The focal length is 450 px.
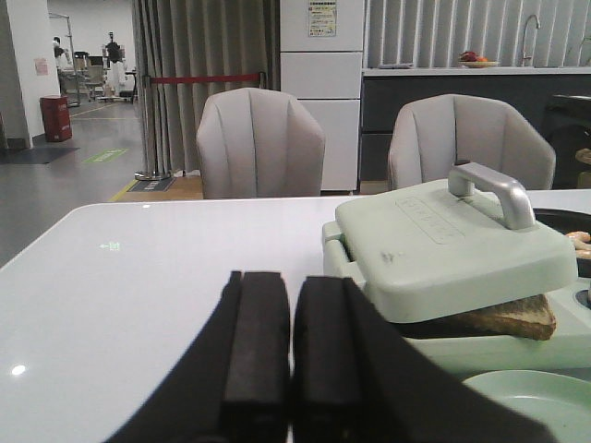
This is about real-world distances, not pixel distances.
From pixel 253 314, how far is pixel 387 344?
0.092ft

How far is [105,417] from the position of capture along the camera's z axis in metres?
0.359

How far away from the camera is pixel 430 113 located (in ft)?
4.600

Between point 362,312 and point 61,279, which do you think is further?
point 61,279

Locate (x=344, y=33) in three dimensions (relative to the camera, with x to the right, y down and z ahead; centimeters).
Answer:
(33.5, -115.5, 313.7)

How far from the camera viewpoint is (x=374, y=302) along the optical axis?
1.217 ft

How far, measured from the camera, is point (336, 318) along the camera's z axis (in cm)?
9.7

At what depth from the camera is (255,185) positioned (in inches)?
70.27

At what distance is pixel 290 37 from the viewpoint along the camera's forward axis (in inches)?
124.66

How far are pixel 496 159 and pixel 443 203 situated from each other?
1002 millimetres

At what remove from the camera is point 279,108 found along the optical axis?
1.753 meters

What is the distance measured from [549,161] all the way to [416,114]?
1.292ft

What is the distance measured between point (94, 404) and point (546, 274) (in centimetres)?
37.4

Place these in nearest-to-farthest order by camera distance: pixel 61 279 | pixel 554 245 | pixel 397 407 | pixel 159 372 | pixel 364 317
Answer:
pixel 397 407, pixel 364 317, pixel 554 245, pixel 159 372, pixel 61 279

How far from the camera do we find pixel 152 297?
0.541m

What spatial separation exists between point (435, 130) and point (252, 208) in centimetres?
77.8

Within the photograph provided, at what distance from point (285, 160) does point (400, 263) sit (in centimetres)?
140.8

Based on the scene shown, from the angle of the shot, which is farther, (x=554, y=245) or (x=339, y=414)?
(x=554, y=245)

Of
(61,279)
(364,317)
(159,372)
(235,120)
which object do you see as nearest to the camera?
(364,317)

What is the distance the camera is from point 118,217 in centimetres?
81.1

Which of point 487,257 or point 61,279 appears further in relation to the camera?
point 61,279

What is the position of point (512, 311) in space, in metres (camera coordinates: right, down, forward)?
(0.174, 0.089, 0.366)

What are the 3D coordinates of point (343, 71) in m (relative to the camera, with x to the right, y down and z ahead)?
(0.337, -0.918, 3.215)
